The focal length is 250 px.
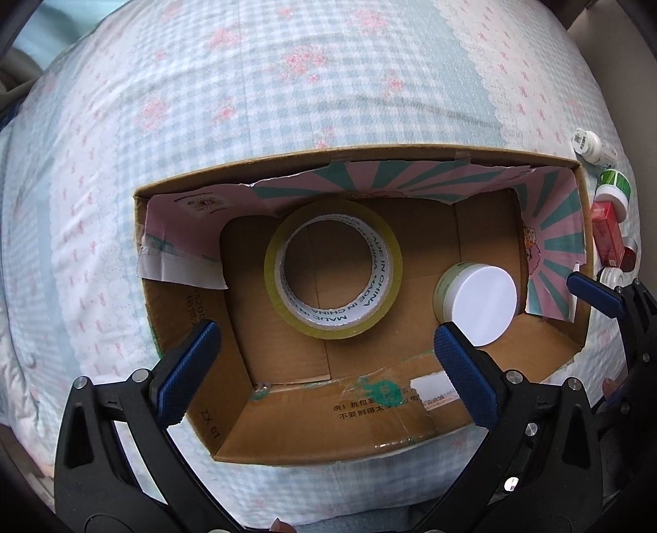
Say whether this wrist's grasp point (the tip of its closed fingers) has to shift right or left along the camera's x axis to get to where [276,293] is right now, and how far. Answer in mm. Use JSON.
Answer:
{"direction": "left", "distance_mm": 34}

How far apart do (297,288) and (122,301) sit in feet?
0.640

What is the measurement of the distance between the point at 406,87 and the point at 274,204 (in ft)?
0.572

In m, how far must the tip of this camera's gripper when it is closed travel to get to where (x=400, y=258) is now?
0.071

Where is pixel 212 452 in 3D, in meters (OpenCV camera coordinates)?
(-0.075, 0.130, 0.111)

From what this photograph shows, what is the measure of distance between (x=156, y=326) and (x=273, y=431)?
0.346 ft

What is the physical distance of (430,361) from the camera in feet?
0.629

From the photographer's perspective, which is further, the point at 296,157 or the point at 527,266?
the point at 527,266

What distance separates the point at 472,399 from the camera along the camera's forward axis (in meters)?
0.070

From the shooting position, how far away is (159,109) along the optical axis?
0.637 ft

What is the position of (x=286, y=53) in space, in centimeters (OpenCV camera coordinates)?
(-4.3, -20.1, 19.6)

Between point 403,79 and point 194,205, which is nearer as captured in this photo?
point 194,205

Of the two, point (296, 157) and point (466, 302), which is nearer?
point (296, 157)

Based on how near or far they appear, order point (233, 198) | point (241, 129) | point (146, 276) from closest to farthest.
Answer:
point (146, 276) → point (233, 198) → point (241, 129)

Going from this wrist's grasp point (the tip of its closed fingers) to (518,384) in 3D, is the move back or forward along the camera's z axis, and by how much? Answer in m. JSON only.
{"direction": "back", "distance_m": 0.072}

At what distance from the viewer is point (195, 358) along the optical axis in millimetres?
86

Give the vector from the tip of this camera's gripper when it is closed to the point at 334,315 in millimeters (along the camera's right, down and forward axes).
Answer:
(5, 13, 52)

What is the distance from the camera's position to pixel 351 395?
0.171 m

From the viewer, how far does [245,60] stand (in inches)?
7.69

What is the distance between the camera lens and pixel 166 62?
0.626 ft

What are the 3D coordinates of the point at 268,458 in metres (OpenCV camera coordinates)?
(-0.037, 0.129, 0.114)

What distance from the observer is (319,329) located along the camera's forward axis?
16.7 centimetres

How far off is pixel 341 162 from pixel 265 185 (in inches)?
1.55

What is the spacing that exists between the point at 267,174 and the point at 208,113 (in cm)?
15.2

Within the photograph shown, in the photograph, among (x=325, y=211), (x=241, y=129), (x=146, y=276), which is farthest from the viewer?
(x=241, y=129)

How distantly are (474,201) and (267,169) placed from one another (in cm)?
19.2

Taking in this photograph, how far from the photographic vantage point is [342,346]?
209 mm
